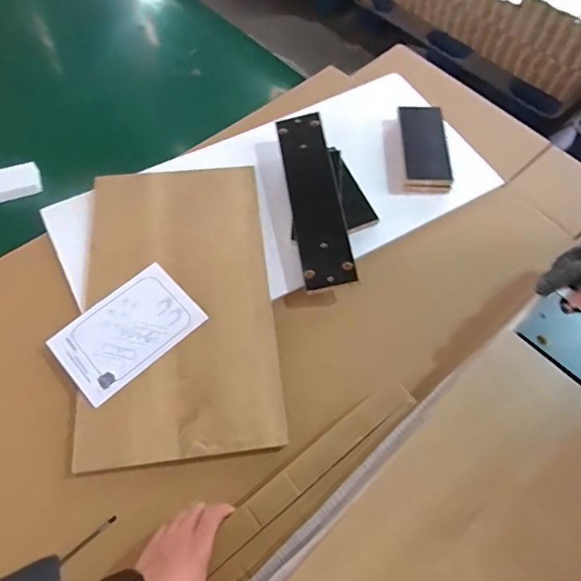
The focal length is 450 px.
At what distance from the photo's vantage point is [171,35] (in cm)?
137.7

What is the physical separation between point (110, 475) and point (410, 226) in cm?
63.8

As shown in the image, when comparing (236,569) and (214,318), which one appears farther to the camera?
(214,318)

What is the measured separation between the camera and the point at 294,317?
75.0cm

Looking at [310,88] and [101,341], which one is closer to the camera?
[101,341]

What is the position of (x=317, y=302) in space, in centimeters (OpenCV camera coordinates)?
(4.5, 2.1, 75.5)

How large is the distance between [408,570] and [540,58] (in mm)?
2037

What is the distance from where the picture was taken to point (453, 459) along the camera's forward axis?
1.716 ft

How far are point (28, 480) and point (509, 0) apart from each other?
2.217 meters

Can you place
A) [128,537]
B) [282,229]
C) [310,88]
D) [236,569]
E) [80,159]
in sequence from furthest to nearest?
[80,159], [310,88], [282,229], [128,537], [236,569]

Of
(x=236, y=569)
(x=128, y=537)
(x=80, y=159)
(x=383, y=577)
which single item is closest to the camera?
(x=383, y=577)

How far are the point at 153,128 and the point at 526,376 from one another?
1339 millimetres

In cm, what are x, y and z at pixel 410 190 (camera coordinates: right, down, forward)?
(22.9, -19.1, 85.3)

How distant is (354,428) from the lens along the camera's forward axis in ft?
1.985

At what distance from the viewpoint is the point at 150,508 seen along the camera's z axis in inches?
24.08

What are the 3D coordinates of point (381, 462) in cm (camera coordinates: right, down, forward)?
(11.4, 21.4, 55.6)

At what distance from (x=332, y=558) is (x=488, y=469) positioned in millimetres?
201

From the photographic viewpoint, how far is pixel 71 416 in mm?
656

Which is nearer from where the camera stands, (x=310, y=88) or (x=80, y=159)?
(x=310, y=88)

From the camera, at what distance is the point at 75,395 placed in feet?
2.192

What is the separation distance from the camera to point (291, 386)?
0.720 m

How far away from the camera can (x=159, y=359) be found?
0.685 m

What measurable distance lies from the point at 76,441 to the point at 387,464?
42.9 centimetres
